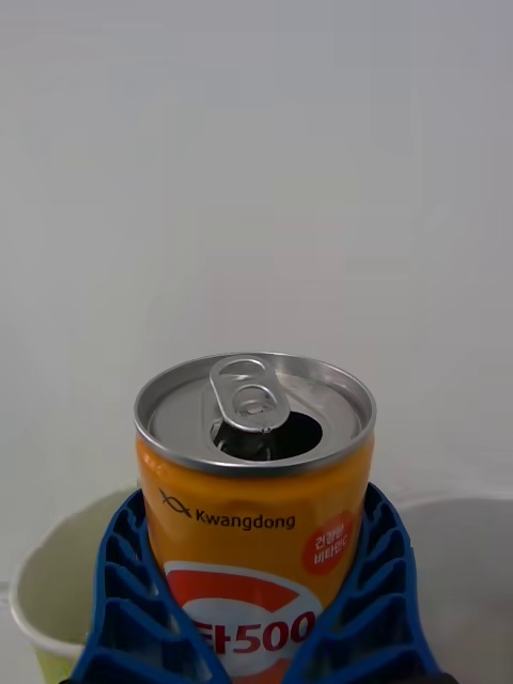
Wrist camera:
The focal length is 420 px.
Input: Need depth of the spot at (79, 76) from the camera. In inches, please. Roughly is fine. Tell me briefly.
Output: Maybe 16 in.
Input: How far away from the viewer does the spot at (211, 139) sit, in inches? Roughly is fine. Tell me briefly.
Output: The spot at (211, 139) sits about 15 in away.
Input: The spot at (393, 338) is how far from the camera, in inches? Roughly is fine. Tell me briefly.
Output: Estimated at 14 in.
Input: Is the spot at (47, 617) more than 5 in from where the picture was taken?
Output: yes
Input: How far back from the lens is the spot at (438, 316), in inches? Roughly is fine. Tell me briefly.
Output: The spot at (438, 316) sits about 13 in away.
